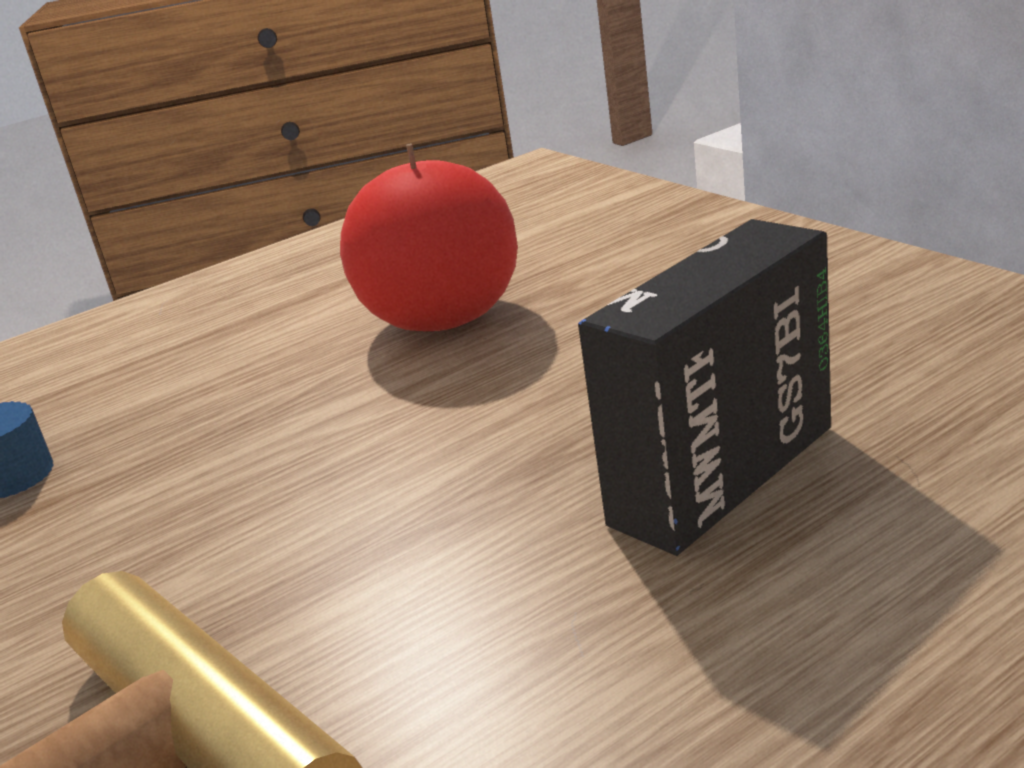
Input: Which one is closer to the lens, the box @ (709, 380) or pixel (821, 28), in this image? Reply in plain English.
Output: the box @ (709, 380)
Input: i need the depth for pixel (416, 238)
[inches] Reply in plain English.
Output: That's 18.0 in.
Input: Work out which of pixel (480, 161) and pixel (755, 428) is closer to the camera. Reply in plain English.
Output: Should be pixel (755, 428).
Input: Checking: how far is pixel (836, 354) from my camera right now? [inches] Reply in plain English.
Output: It's 16.9 in away.
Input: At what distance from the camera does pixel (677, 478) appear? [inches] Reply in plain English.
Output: Roughly 12.8 in.
